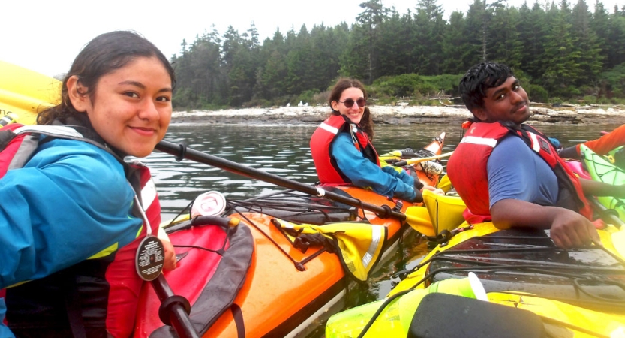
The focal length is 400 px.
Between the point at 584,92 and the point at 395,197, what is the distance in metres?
43.6

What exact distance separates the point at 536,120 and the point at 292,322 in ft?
89.9

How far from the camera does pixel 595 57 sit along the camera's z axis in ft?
139

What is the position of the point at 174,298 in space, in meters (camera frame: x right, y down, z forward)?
(-0.56, 0.52, 1.61)

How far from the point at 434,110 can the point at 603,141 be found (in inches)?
1030

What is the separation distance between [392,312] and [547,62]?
1901 inches

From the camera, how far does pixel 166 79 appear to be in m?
1.65

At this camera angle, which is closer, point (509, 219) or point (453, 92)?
point (509, 219)

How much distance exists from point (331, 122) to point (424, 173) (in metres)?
2.49

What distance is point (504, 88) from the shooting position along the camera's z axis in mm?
2814

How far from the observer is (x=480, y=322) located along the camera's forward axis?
115cm

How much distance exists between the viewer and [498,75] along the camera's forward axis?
9.15ft

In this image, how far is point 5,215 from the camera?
3.33ft

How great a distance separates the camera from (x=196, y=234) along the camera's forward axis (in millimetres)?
2643

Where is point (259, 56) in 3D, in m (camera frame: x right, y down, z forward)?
(-9.25, -19.75, 70.19)

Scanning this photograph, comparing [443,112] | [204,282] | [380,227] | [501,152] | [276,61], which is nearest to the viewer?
[204,282]

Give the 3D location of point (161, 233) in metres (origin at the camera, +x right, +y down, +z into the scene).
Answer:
(-0.83, 0.36, 2.19)

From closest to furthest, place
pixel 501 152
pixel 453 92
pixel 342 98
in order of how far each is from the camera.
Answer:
pixel 501 152
pixel 342 98
pixel 453 92

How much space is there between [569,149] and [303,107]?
35.9 metres

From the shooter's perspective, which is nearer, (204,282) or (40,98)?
(204,282)

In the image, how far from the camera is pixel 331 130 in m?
4.72

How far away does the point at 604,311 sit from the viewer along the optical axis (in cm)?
151
